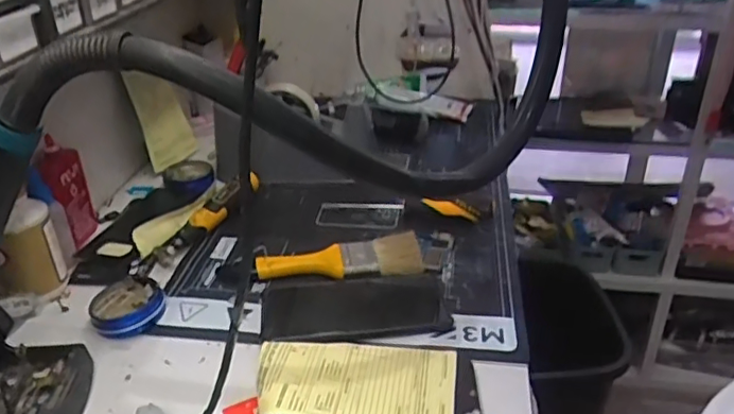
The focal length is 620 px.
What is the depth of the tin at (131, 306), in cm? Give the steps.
Endpoints: (88, 307), (165, 307)
True size ≈ 7.1 cm
Apparent size = 165 - 88 = 77 px
Depth = focal length * true size / apparent size = 620 * 7.1 / 77 = 57.2 cm
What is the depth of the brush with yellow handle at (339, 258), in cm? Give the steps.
Endpoints: (254, 267), (421, 250)
True size ≈ 16.8 cm
Apparent size = sqrt((421 - 254)^2 + (267 - 250)^2) = 168 px
Depth = focal length * true size / apparent size = 620 * 16.8 / 168 = 62.0 cm
